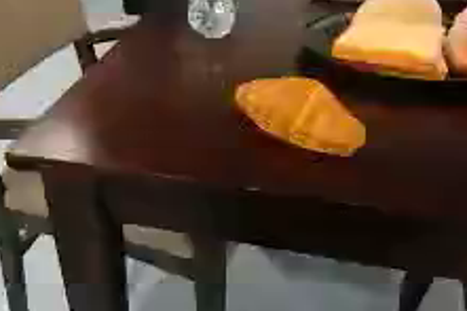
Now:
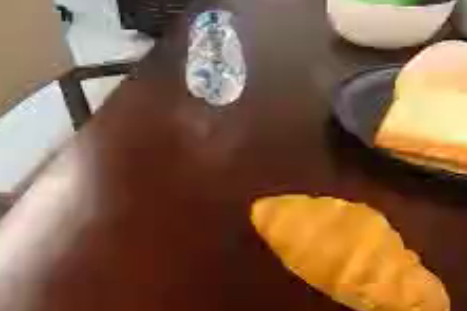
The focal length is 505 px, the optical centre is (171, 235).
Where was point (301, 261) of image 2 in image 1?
[267, 117]
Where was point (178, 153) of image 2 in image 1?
[182, 67]
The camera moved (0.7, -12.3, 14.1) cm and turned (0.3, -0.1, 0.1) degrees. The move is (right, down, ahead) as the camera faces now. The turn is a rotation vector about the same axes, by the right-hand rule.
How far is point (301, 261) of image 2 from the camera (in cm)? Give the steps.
In image 1: (267, 117)
Lens distortion: small
Without the rotation = (267, 117) rotated by (-0.3, 0.1, -0.1) degrees = (268, 120)
Parallax in y = 120 - 261 = -141 px
Pixels from centre = 120 - 235 = -115 px
Depth = (focal length · move down - pixels from centre · move ahead) / parallax = (505 · (-12.3) - (-115) · 14.1) / (-141) = (-6211.5 - (-1621.5)) / (-141) = -4590 / (-141) = 32.6 cm
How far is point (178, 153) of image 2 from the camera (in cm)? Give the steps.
In image 1: (182, 67)
Lens distortion: small
Without the rotation = (182, 67) rotated by (-0.3, 0.1, -0.1) degrees = (183, 70)
Parallax in y = 70 - 153 = -83 px
Pixels from centre = 70 - 235 = -165 px
Depth = (focal length · move down - pixels from centre · move ahead) / parallax = (505 · (-12.3) - (-165) · 14.1) / (-83) = (-6211.5 - (-2326.5)) / (-83) = -3885 / (-83) = 46.8 cm
